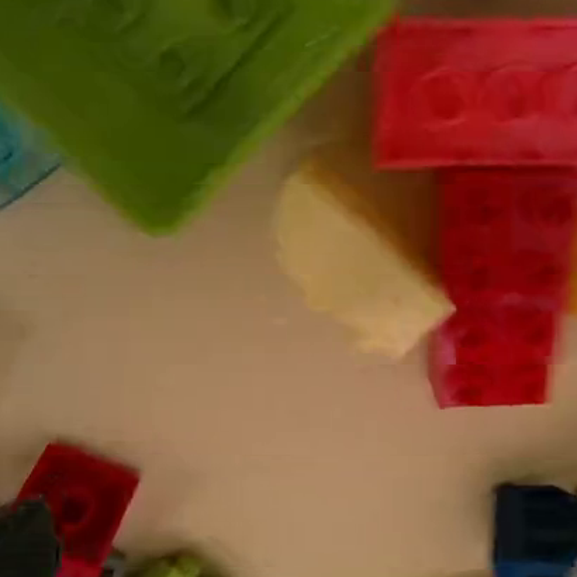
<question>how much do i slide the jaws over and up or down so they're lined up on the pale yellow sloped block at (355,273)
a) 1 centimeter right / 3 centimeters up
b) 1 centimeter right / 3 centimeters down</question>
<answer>a) 1 centimeter right / 3 centimeters up</answer>
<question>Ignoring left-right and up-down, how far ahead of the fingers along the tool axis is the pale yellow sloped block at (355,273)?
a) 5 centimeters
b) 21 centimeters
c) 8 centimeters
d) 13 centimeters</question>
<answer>a) 5 centimeters</answer>
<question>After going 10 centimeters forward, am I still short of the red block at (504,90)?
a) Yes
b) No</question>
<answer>b) No</answer>
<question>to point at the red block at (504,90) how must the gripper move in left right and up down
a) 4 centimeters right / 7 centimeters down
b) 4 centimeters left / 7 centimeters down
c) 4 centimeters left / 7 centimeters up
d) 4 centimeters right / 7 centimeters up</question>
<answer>d) 4 centimeters right / 7 centimeters up</answer>
